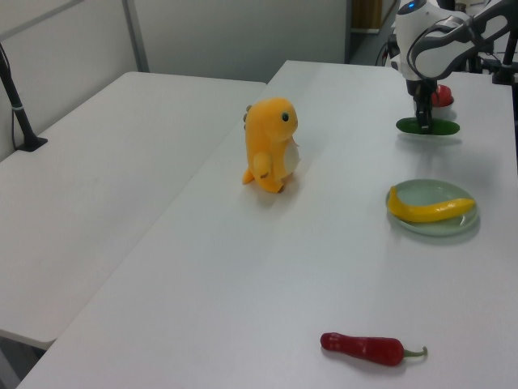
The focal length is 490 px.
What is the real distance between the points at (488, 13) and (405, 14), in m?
0.215
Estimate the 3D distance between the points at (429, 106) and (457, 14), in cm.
25.6
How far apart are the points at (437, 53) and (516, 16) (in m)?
0.164
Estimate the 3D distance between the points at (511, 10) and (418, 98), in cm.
36.2
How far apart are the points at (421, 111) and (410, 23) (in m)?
0.236
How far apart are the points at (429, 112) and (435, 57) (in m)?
0.268
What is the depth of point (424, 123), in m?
1.317
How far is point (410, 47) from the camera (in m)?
1.182
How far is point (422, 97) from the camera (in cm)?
127.8
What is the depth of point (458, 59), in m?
1.053
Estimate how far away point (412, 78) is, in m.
1.242
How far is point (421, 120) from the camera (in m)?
1.302
